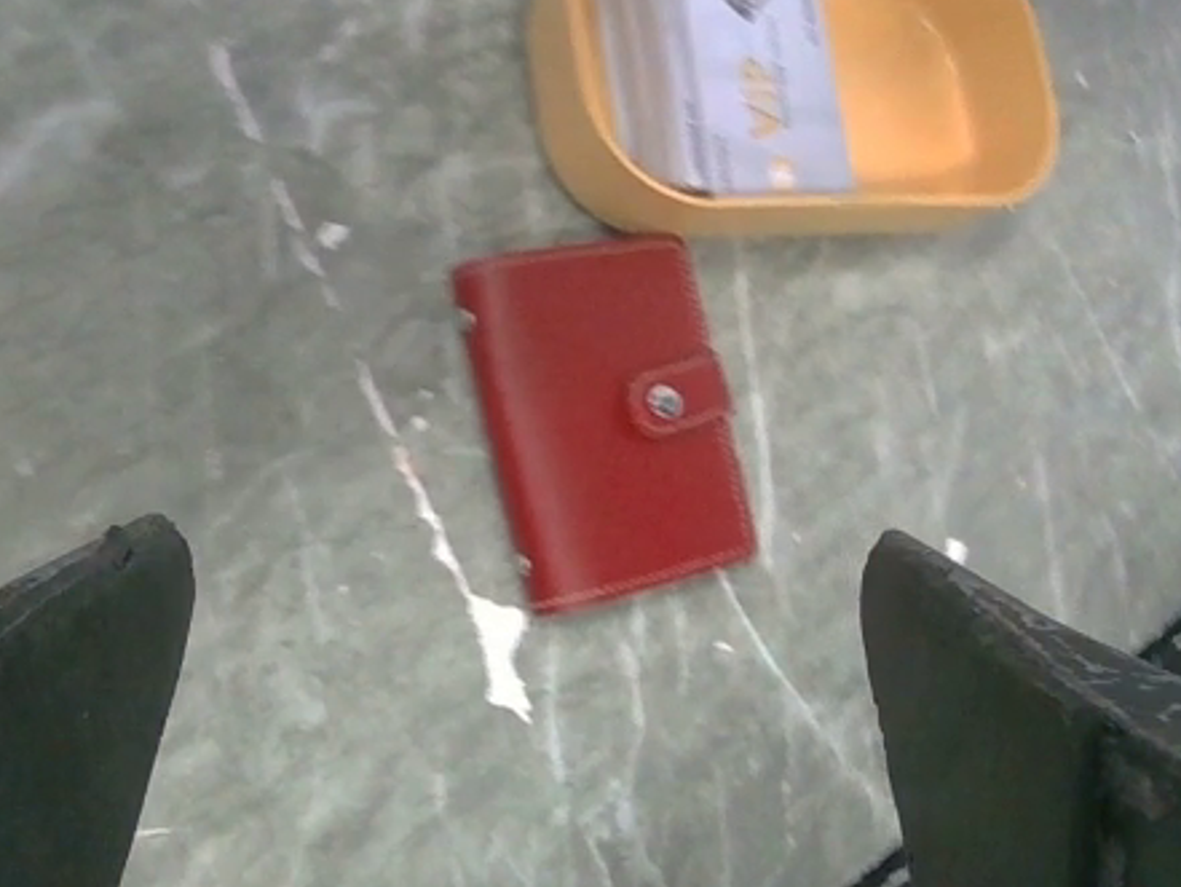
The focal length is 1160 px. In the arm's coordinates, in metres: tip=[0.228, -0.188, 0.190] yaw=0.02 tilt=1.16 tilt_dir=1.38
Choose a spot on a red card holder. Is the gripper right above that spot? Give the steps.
Red card holder: at (585, 328)
Spot straight below the gripper: (256, 601)
Error right in the image: about 0.086 m
Error up in the image: about 0.082 m
Image right, in the arm's axes = (cos(yaw), sin(yaw)) = (cos(0.02), sin(0.02)) = (1.000, 0.020)
Image up, in the arm's axes = (-sin(yaw), cos(yaw)) = (-0.020, 1.000)
Move = error right * image right + error up * image up = 0.086 * (1.000, 0.020) + 0.082 * (-0.020, 1.000) = (0.084, 0.084) m
New position = tip + move = (0.228, -0.188) + (0.084, 0.084) = (0.312, -0.104) m
Length of the move = sqrt(0.084^2 + 0.084^2) = 0.119 m
Lined up (within 0.02 m)? 0.119 >= 0.02, so no
